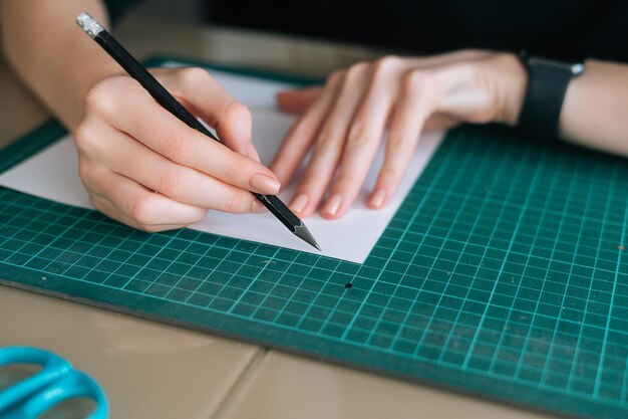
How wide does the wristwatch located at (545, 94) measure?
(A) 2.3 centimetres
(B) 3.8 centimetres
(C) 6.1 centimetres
(A)
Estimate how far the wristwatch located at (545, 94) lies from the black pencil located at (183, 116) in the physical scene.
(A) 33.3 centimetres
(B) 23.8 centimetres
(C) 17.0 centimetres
(B)
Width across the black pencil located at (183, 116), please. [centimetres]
0.6 centimetres
